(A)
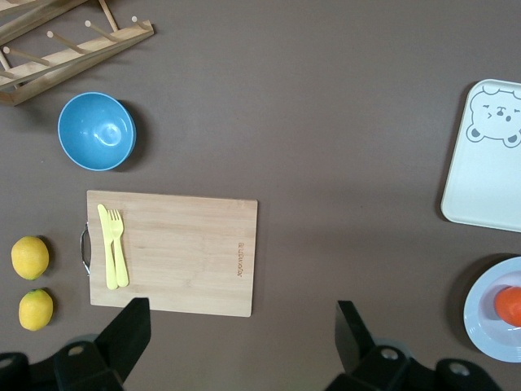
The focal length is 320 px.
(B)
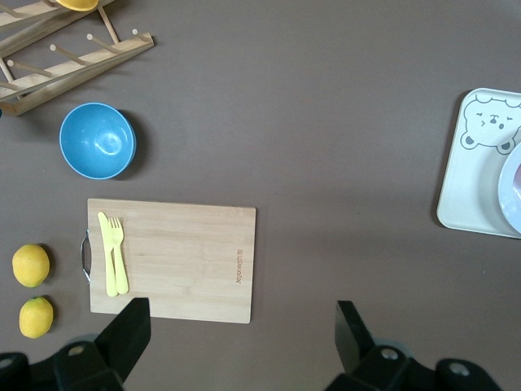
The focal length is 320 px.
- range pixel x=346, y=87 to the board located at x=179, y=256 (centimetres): 45.5
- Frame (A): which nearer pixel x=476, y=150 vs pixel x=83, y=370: pixel x=83, y=370
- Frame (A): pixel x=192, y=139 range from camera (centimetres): 59.4
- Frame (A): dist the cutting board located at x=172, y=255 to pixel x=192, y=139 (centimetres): 22.7
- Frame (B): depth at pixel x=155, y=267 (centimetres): 62.5
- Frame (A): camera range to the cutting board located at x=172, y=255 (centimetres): 61.7
